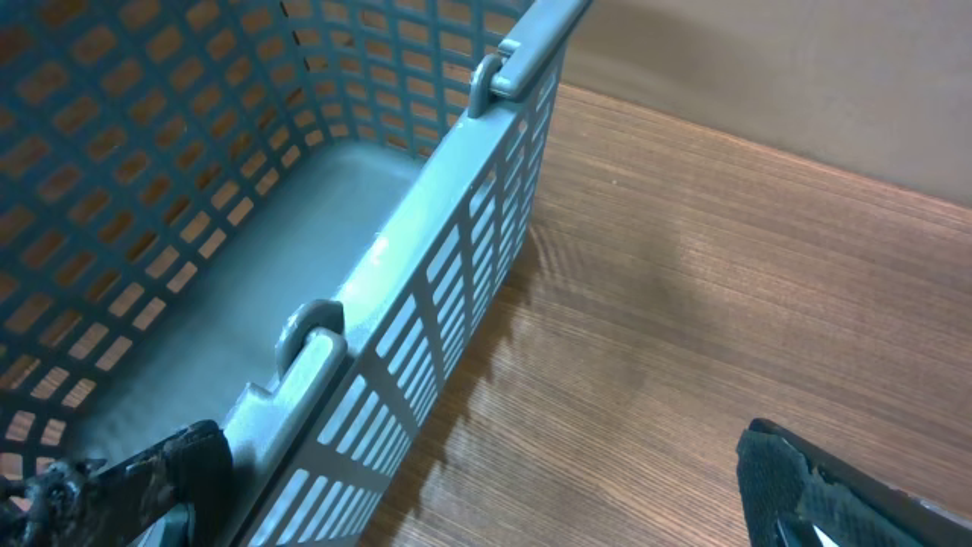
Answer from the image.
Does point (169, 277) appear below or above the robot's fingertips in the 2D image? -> above
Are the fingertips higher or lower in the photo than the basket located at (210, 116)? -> lower
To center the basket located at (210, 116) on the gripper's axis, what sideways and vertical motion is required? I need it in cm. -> left: 21.0, up: 1.7
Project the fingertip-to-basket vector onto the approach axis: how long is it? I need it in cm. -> 31.2
